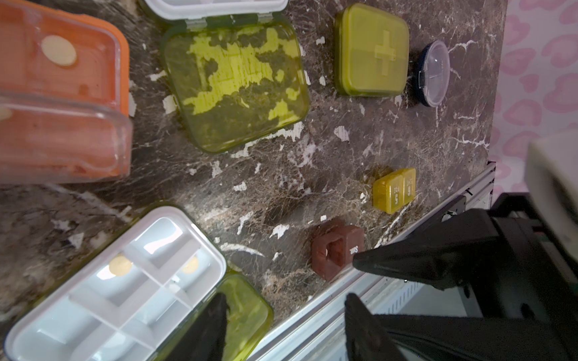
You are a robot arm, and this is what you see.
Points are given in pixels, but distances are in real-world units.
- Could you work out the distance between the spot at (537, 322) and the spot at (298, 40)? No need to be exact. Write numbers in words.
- Twenty-one centimetres.
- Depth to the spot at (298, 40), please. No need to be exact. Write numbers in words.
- Eighteen centimetres.
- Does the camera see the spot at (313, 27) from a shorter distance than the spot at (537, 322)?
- No.
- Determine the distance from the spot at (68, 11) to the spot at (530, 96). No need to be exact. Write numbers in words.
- Seventy-eight centimetres.
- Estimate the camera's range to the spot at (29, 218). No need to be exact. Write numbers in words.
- Eleven centimetres.
